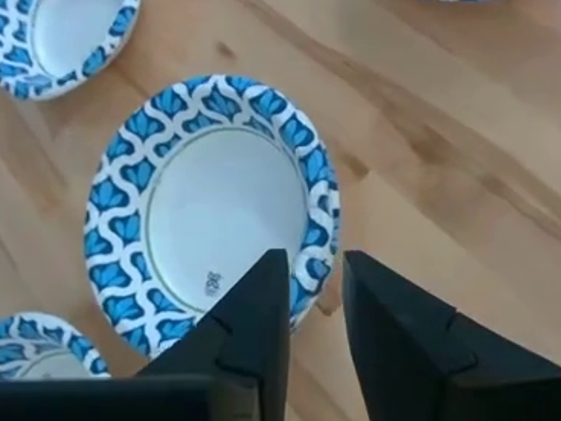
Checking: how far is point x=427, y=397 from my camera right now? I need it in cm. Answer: Roughly 7cm
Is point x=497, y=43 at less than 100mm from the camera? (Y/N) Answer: N
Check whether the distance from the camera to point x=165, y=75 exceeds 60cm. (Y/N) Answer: N
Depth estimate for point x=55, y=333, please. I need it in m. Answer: Roughly 0.34m
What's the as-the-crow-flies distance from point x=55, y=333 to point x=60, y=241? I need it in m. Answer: Roughly 0.10m
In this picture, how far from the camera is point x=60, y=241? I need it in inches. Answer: Roughly 16in
